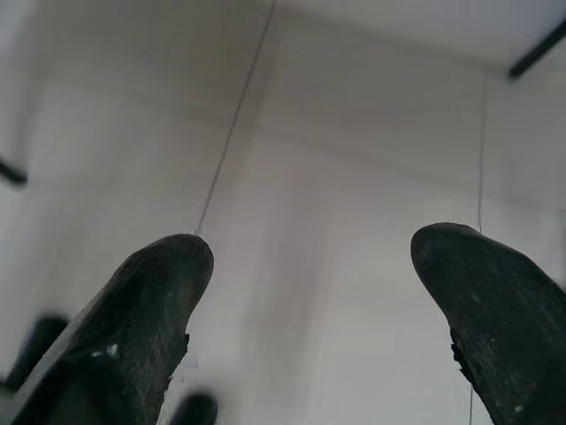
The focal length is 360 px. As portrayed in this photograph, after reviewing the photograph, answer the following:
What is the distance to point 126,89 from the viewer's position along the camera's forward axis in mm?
839

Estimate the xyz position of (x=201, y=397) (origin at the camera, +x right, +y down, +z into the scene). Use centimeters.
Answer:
(-13.1, 29.8, 56.9)

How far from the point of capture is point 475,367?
0.242 ft

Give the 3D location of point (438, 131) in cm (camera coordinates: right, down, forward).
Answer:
(36.0, -17.8, 84.2)

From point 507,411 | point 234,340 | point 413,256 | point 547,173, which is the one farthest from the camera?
point 547,173

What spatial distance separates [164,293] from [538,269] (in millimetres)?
73

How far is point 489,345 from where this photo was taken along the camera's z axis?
68mm

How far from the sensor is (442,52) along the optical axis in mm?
909

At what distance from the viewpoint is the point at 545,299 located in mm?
62

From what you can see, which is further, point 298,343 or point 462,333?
point 298,343

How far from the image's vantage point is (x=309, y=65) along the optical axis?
0.871 meters

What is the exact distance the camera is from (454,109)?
0.867 metres

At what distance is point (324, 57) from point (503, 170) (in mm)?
498

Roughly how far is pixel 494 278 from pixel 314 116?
792 millimetres

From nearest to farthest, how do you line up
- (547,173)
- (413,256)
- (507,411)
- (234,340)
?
(507,411), (413,256), (234,340), (547,173)

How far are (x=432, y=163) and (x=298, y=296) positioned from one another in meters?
0.440

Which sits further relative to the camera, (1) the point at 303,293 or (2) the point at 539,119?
(2) the point at 539,119

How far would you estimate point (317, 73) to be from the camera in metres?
0.866

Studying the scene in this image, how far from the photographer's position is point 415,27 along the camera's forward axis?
0.879 metres

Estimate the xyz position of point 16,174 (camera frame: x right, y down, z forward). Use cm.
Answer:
(-53.0, -6.6, 71.5)

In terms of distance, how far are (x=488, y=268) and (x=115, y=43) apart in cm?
100.1

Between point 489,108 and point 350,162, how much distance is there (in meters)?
0.389

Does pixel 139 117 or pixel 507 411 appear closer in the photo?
pixel 507 411
